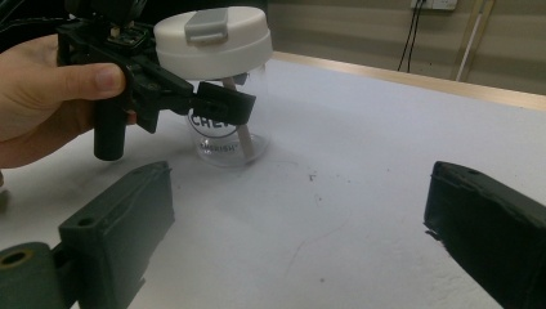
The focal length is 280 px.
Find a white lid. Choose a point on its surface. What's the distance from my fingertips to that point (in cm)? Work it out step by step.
Where the fingertips would meet: at (294, 175), depth ≈ 11.2 cm
White lid: at (222, 58), depth ≈ 17.1 cm
Forward = object depth - fingertip depth = 17.1 - 11.2 = 5.9 cm
Right of the fingertips ≈ -4.0 cm
Down from the fingertips ≈ -6.7 cm
Straight-line distance = sqrt(forward^2 + right^2 + down^2) = sqrt(5.9^2 + (-4.0)^2 + (-6.7)^2) = 9.8 cm
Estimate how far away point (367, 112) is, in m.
0.31
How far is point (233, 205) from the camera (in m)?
0.21
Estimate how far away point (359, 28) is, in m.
1.39
